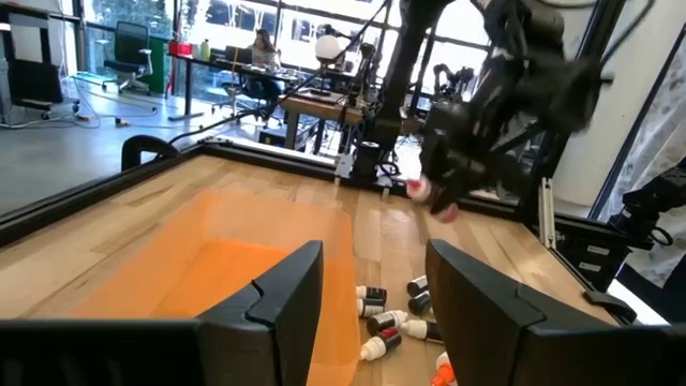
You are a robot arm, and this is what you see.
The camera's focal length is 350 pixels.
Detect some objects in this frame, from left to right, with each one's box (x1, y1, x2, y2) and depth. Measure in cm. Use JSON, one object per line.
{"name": "wooden table", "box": [0, 157, 614, 386], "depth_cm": 33.3}
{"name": "orange plastic tray", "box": [72, 190, 359, 386], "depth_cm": 44.9}
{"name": "black office chair", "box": [102, 21, 153, 94], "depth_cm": 417.0}
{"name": "black office chair", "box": [212, 74, 267, 118], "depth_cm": 375.7}
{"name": "wooden table", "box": [281, 92, 362, 154], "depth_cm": 192.7}
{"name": "small black bottle", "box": [356, 285, 387, 303], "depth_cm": 38.3}
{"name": "small black bottle", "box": [357, 298, 385, 317], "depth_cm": 36.0}
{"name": "small black bottle", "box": [360, 327, 402, 361], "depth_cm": 31.9}
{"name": "small black bottle", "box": [367, 310, 408, 336], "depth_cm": 33.8}
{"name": "small black bottle", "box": [400, 321, 443, 343], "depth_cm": 34.7}
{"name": "small black bottle", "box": [406, 276, 428, 297], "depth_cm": 41.3}
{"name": "small black bottle", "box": [407, 291, 431, 315], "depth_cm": 38.4}

